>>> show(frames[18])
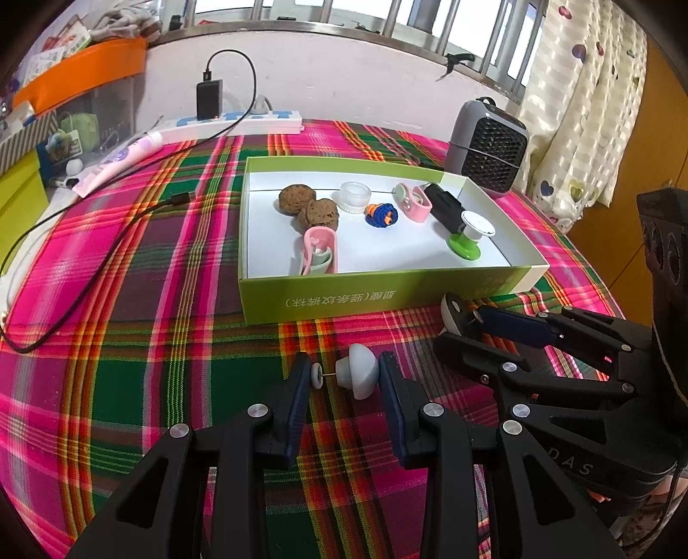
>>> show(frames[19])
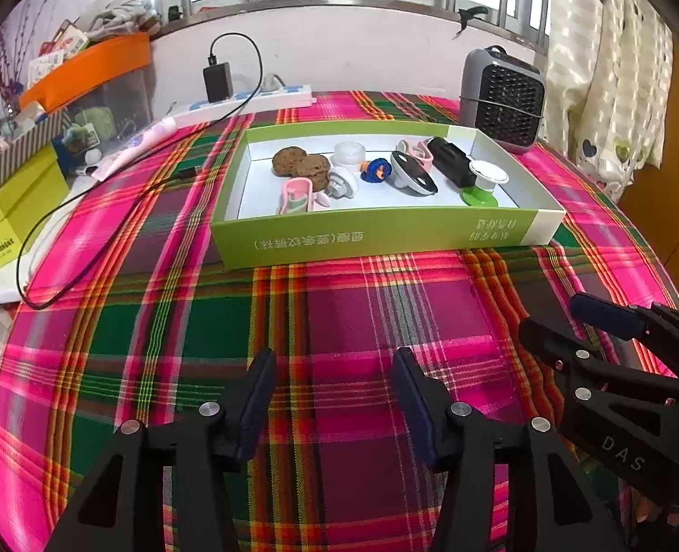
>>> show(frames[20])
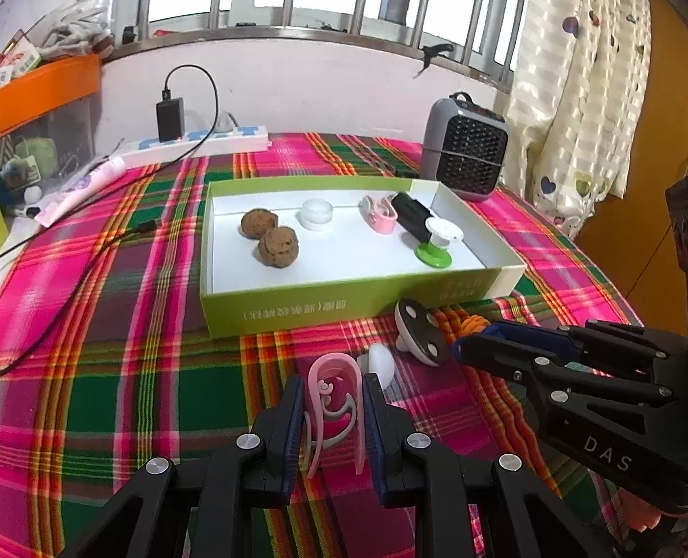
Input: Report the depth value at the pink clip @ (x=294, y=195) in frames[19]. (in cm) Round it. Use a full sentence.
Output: The pink clip @ (x=294, y=195) in frames[19] appears at a camera distance of 18 centimetres.
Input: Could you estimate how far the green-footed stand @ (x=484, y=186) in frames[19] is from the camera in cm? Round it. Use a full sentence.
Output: Measured from the camera, the green-footed stand @ (x=484, y=186) in frames[19] is 19 centimetres away.
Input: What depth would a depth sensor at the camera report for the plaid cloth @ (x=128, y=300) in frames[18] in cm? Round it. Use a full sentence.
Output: The plaid cloth @ (x=128, y=300) in frames[18] sits 13 centimetres from the camera.
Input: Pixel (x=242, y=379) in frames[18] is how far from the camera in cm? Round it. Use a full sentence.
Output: Pixel (x=242, y=379) in frames[18] sits 12 centimetres from the camera.
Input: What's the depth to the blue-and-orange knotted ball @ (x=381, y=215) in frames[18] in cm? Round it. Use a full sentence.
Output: The depth of the blue-and-orange knotted ball @ (x=381, y=215) in frames[18] is 21 centimetres.
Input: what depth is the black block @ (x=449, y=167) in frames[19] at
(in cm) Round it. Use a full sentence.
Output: From where the picture was taken, the black block @ (x=449, y=167) in frames[19] is about 23 centimetres away.
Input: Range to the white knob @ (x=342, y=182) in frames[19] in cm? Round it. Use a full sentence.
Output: The image puts the white knob @ (x=342, y=182) in frames[19] at a depth of 20 centimetres.
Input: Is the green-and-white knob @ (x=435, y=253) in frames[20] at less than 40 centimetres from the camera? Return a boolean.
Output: True
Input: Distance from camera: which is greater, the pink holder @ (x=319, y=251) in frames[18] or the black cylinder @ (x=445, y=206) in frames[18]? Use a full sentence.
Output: Between the pink holder @ (x=319, y=251) in frames[18] and the black cylinder @ (x=445, y=206) in frames[18], the one lying at greater depth is the black cylinder.
